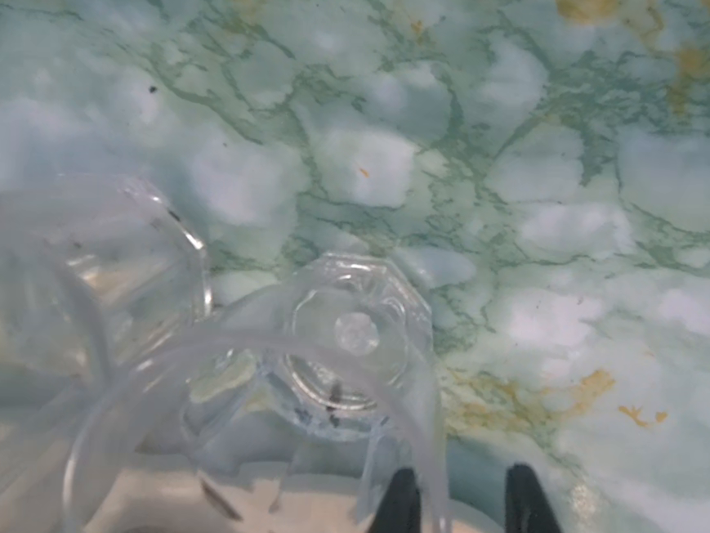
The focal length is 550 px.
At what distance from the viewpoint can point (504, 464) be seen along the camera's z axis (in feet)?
0.549

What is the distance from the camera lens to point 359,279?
6.32 inches

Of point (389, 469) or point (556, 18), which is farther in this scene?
point (389, 469)

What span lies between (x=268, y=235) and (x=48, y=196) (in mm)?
63

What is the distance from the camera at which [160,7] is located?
15.2 centimetres

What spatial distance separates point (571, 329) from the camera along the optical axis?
15.0 centimetres

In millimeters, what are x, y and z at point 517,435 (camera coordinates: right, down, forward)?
(49, 46, 164)

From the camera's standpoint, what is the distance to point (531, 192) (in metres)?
0.142

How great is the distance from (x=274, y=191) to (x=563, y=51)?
3.41 inches

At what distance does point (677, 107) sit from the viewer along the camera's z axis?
0.415ft

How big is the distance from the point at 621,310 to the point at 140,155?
0.462 feet

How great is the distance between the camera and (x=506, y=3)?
5.10 inches

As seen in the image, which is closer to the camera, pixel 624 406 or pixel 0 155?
pixel 624 406

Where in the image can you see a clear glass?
(225,436)

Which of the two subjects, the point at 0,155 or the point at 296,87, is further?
the point at 0,155

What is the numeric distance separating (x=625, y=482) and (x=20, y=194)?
0.191 meters

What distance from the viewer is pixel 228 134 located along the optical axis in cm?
15.8

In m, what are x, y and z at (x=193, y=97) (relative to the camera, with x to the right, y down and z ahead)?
(-0.043, -0.044, 0.157)
